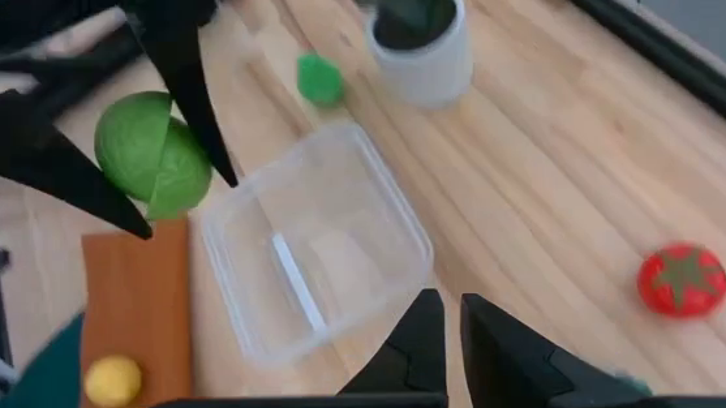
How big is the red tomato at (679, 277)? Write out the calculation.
True span ≈ 5.0 cm
Edges: (664, 247), (699, 316)
Span in the image = √((699 − 664)² + (316 − 247)²) = 77 px
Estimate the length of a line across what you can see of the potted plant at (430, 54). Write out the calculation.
True span ≈ 9.5 cm
Edges: (373, 54), (471, 54)
Span in the image = 471 − 373 = 98 px
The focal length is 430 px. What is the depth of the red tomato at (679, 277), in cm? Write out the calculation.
Depth = focal length × true span ÷ span in the image = 430 × 5.0 ÷ 77 = 27.9 cm
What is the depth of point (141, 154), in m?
0.170
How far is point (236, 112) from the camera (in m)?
0.511
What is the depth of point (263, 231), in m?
0.437
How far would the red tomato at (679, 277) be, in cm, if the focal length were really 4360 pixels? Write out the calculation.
Depth = focal length × true span ÷ span in the image = 4360 × 5.0 ÷ 77 = 283.1 cm
